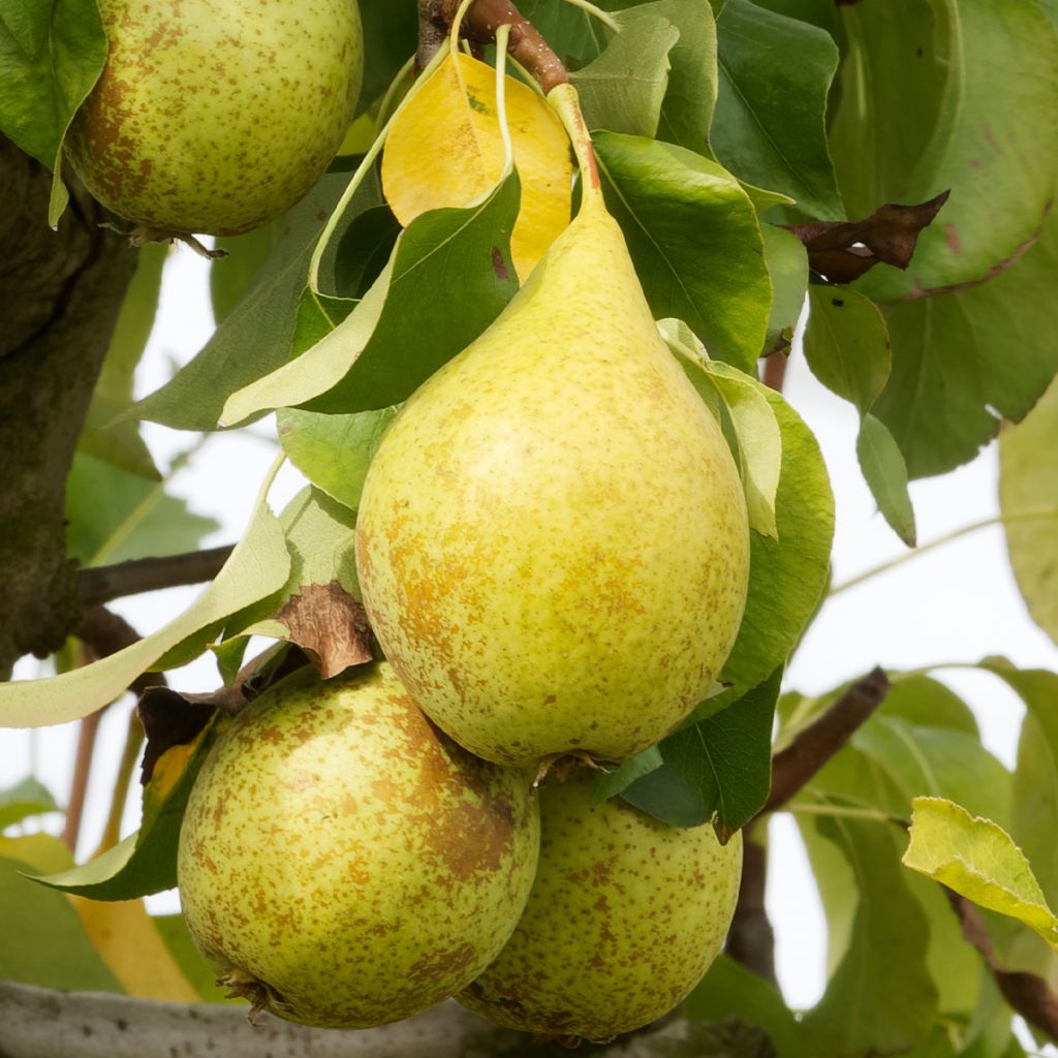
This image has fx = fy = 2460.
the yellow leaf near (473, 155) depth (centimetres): 45.8
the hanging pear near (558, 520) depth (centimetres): 40.1
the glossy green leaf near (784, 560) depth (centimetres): 46.0
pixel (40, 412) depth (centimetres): 66.5
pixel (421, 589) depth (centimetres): 41.2
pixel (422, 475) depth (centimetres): 41.4
